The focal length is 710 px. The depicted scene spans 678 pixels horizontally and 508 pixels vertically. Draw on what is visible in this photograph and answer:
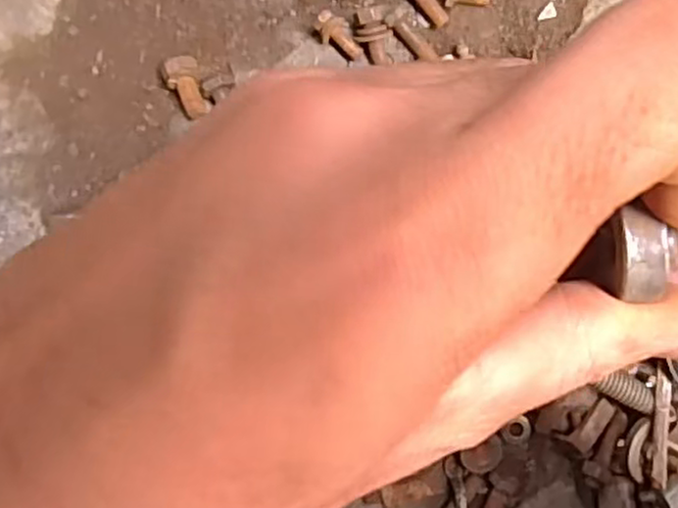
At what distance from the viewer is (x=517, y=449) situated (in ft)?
1.388

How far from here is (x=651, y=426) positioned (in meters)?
0.395

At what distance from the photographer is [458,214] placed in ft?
0.253

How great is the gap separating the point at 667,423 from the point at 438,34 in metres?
0.258

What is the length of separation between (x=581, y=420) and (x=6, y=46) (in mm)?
384

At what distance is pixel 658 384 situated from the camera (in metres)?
0.393

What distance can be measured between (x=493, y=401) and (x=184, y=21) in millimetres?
349

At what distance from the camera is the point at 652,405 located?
39.2 cm

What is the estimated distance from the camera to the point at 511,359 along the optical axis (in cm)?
11.3

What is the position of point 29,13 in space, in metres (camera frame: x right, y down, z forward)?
(-0.166, -0.133, 0.406)

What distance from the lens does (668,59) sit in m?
0.075

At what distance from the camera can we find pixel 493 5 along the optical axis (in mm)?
387

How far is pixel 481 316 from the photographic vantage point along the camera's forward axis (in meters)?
0.080

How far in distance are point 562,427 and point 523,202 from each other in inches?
14.60

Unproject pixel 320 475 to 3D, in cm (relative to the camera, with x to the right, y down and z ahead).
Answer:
(-0.2, 2.8, 9.5)

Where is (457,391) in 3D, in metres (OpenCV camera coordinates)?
(0.018, 0.021, 0.110)

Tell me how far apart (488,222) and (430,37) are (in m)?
0.337

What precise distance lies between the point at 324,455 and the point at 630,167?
51 mm
